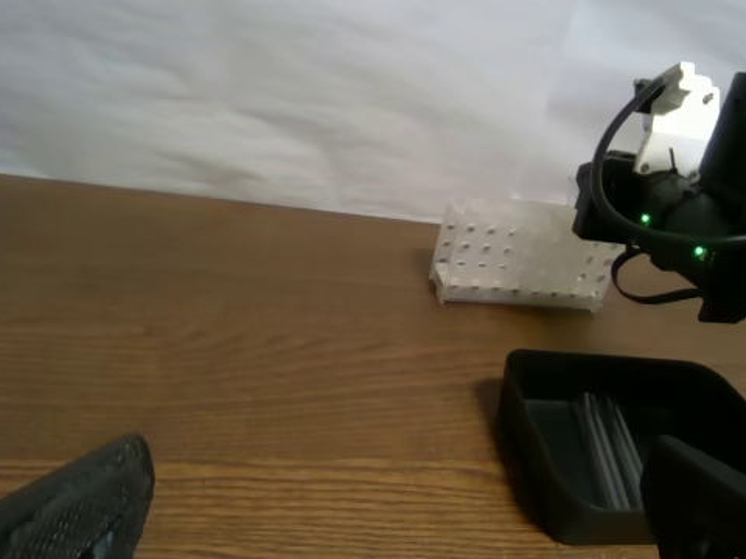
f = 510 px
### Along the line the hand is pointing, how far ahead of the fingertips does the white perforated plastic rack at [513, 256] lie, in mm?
About 389 millimetres.

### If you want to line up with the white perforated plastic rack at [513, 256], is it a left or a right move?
Right.

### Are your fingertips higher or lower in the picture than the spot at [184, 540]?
Higher.

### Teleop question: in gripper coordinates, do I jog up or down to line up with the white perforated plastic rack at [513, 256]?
Down.

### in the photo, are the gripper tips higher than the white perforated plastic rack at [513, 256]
No.

